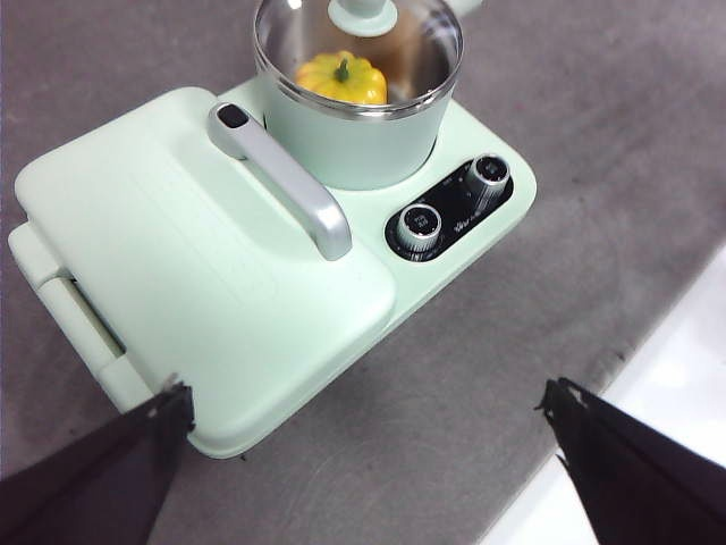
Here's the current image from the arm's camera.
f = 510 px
Q: Is the lid at column 414, row 45 less than 16 cm away from the gripper tips or not? (Y/N)
A: N
